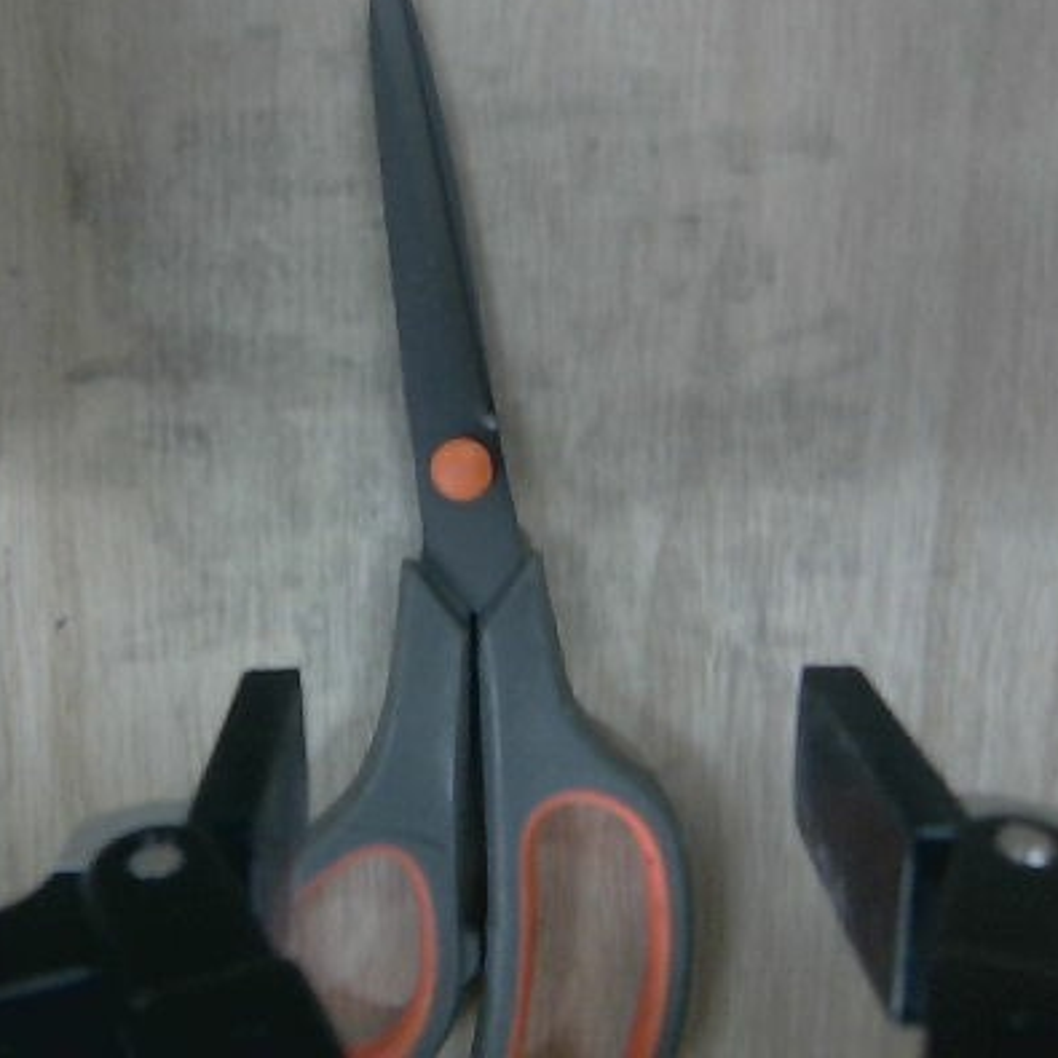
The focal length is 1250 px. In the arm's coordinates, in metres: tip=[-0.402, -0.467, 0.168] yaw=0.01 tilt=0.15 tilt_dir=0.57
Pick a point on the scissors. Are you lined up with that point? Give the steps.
Scissors: pixel (483, 751)
Where the gripper would land: (513, 627)
Offset right in the image ≈ -0.004 m
Offset up in the image ≈ -0.020 m
Image right, in the arm's axes = (cos(yaw), sin(yaw)) = (cos(0.01), sin(0.01)) = (1.000, 0.010)
Image up, in the arm's axes = (-sin(yaw), cos(yaw)) = (-0.010, 1.000)
Move = offset right × image right + offset up × image up = -0.004 × (1.000, 0.010) + (-0.020) × (-0.010, 1.000) = (-0.004, -0.020) m
Goal = tip + move = (-0.402, -0.467) + (-0.004, -0.020) = (-0.406, -0.487) m
Length of the move = √((-0.004)² + (-0.020)²) = 0.02040 m
Lined up (within 0.02 m)? 0.02040 ≥ 0.02, so no
